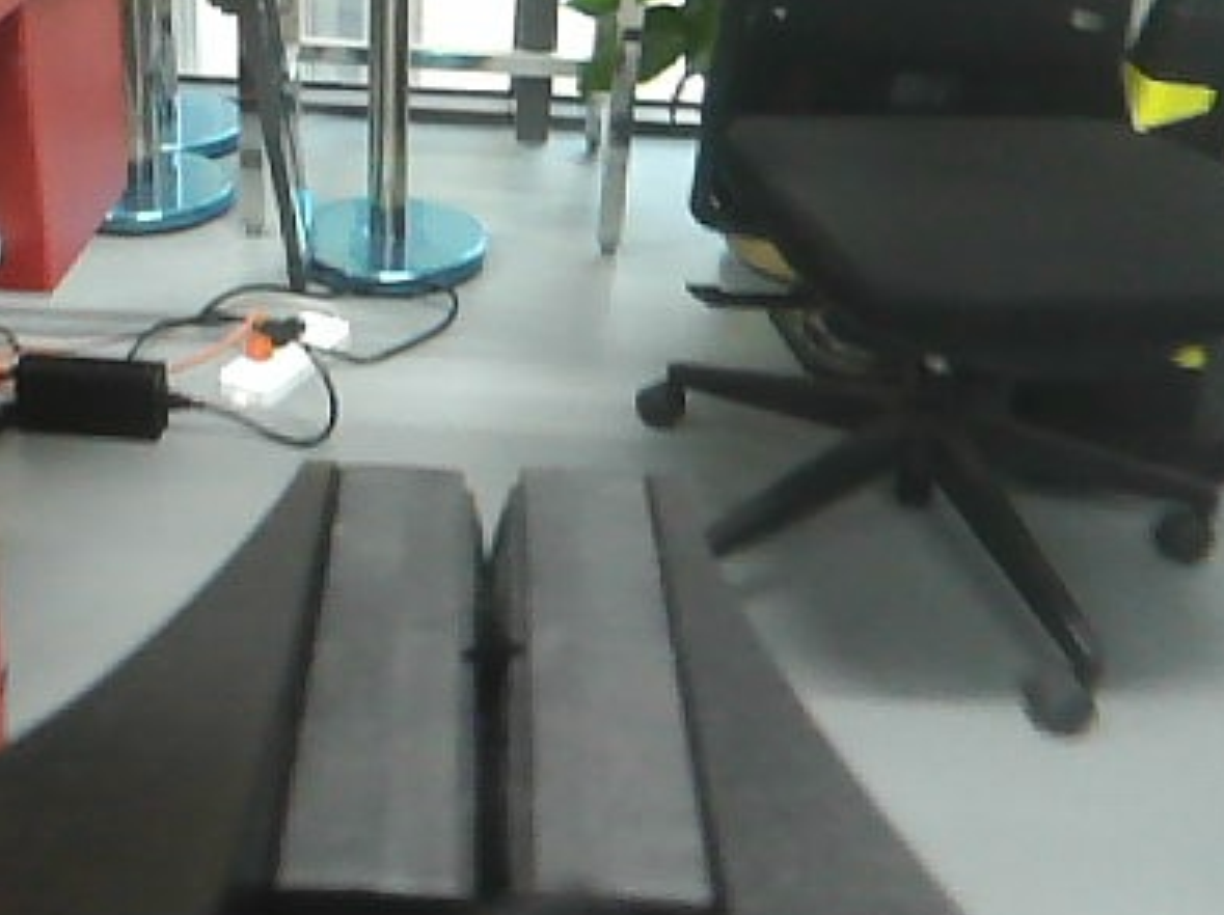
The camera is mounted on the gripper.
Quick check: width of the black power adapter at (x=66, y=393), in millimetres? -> Approximately 104 mm.
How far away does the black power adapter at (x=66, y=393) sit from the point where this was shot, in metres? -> 2.059 m, roughly.
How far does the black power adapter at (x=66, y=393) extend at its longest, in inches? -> close to 8.2 in
